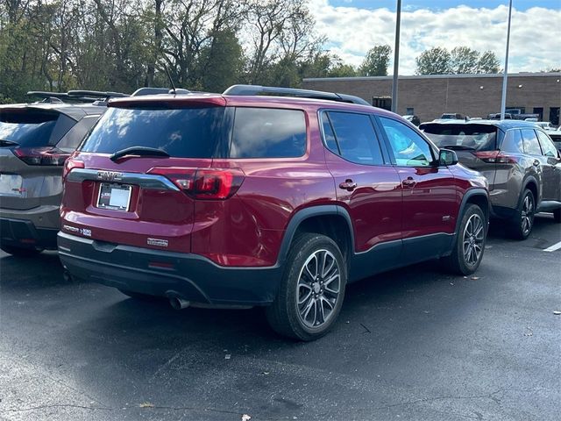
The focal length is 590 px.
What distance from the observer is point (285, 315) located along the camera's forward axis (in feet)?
14.4

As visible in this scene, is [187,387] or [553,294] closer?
[187,387]

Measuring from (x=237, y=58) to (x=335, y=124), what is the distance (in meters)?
40.7

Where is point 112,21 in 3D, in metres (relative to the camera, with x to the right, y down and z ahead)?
(-9.11, -10.25, 32.09)

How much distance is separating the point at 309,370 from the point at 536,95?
167 ft

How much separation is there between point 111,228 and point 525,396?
118 inches

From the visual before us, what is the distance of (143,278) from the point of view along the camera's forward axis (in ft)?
13.4

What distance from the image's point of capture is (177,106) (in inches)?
169

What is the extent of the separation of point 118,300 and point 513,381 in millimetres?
3502

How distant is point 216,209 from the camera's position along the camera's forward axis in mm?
3938

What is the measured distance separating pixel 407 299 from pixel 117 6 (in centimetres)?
3062

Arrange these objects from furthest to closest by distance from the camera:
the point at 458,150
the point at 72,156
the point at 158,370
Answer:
1. the point at 458,150
2. the point at 72,156
3. the point at 158,370

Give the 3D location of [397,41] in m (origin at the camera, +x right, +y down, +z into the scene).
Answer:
(3.46, -4.99, 17.48)

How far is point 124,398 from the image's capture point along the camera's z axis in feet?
11.9

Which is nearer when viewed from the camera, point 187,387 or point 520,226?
point 187,387

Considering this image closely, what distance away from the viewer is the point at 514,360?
4.34 meters

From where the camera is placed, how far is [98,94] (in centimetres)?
839

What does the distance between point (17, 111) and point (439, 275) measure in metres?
5.00

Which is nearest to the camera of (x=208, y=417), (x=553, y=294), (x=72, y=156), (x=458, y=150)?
(x=208, y=417)

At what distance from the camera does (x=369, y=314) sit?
5355 millimetres

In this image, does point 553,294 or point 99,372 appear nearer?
point 99,372

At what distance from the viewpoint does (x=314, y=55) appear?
55.2 metres

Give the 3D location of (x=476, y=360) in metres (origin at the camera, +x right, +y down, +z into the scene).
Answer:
(1.44, 1.10, 4.34)
